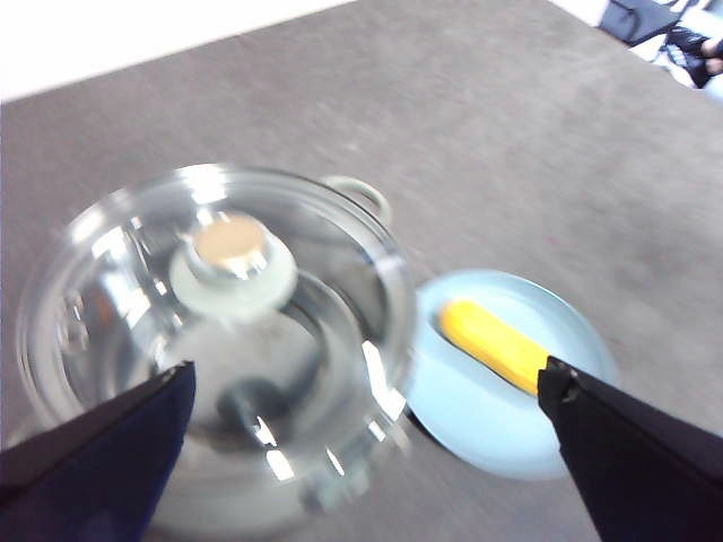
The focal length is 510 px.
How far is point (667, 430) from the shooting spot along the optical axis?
0.075 m

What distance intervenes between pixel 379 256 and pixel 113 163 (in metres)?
0.360

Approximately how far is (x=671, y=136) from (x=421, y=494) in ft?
2.046

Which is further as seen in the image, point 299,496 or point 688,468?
point 299,496

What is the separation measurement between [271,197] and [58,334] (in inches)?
6.67

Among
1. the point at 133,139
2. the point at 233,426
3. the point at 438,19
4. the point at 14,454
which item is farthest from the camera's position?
the point at 438,19

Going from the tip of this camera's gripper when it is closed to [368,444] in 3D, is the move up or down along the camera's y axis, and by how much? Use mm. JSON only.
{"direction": "down", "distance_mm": 78}

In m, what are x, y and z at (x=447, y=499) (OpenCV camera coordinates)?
(0.062, 0.180, 0.407)

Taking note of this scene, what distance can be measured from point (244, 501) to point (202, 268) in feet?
0.661

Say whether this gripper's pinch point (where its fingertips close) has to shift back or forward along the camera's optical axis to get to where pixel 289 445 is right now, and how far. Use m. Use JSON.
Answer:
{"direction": "forward", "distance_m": 0.155}

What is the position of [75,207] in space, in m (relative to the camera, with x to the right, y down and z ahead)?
(-0.299, -0.065, 0.524)

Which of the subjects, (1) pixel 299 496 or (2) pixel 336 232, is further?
(2) pixel 336 232

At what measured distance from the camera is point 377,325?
378 mm

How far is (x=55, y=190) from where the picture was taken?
533 millimetres

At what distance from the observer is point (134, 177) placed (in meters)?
0.556

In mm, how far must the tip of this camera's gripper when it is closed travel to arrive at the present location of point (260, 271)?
176

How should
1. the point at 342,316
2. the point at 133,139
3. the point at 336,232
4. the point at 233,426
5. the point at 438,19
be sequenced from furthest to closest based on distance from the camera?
the point at 438,19 > the point at 133,139 > the point at 342,316 > the point at 336,232 > the point at 233,426

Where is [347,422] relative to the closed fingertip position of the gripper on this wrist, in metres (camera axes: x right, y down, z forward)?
(-0.013, 0.061, 0.164)

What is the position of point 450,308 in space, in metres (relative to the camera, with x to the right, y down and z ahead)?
(0.075, 0.035, 0.477)

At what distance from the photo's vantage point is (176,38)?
704mm

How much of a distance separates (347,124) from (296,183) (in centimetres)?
28.5

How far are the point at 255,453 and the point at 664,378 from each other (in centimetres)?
50.2

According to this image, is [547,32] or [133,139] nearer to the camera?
[133,139]

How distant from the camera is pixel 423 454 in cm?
42.4

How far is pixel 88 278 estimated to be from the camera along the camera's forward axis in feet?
1.113

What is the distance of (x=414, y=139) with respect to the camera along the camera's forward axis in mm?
656

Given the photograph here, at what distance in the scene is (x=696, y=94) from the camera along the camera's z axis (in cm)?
80.5
